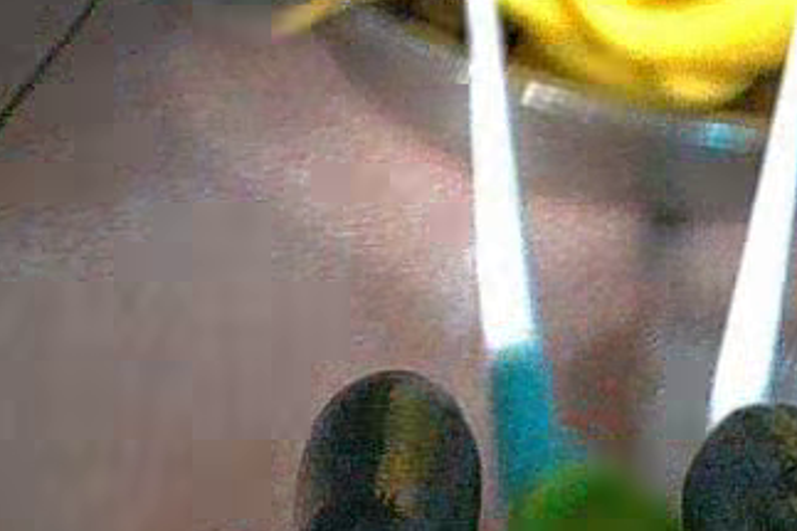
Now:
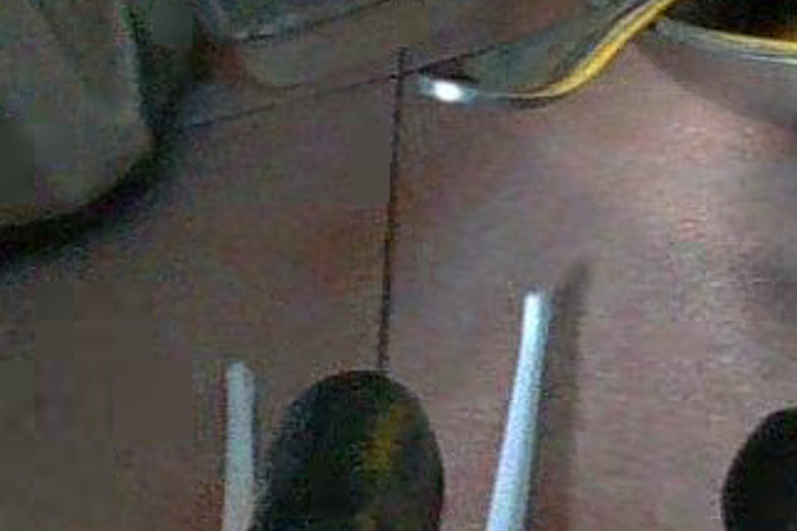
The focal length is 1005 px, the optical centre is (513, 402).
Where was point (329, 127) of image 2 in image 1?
out of view
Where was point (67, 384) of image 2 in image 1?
out of view
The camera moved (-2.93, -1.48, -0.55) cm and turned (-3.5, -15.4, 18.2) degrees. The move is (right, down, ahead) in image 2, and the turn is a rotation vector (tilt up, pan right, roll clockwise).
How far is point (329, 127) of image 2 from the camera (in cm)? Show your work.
In image 1: out of view, so can't triangulate
Depth ≈ 24.9 cm
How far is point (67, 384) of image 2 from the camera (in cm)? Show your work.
In image 1: out of view, so can't triangulate
Depth ≈ 20.4 cm
